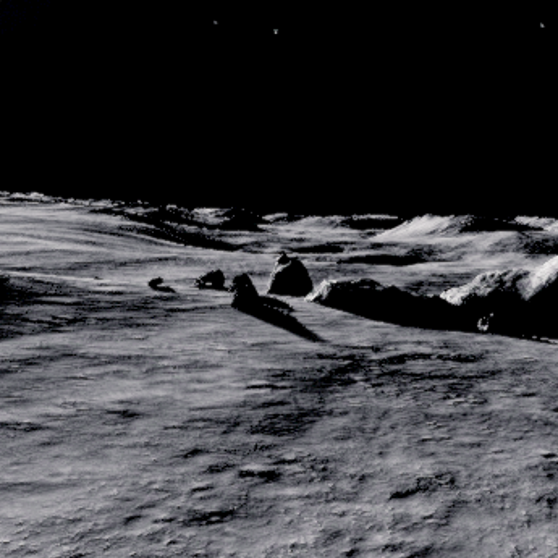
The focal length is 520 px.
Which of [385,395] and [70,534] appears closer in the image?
[70,534]

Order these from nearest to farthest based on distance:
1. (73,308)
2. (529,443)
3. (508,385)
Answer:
(529,443) → (508,385) → (73,308)

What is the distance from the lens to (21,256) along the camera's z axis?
8751 cm

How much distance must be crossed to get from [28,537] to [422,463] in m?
8.08

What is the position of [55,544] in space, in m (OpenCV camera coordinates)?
(-3.63, 4.50, 9.25)

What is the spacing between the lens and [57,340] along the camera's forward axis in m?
21.4

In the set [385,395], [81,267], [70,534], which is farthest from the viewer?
[81,267]

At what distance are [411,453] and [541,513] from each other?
351 cm

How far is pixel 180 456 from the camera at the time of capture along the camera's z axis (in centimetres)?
1239

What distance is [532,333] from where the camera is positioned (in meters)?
32.0

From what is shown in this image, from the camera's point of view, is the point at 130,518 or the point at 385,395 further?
the point at 385,395

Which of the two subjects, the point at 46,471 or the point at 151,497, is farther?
the point at 46,471

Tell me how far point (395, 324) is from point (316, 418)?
1527cm

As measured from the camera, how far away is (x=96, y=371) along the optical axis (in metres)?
18.3

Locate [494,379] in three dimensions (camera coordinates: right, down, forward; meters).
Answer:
(8.30, 3.92, 18.57)

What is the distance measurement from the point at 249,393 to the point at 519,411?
8.68 metres

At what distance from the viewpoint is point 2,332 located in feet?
72.0

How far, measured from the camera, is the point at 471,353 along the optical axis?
22.2m

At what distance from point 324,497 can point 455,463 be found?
3676mm

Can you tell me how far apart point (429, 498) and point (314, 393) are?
667cm

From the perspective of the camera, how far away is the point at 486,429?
45.9 feet

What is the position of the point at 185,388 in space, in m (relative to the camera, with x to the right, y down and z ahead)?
(-2.78, 3.55, 16.88)

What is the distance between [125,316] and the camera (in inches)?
1004
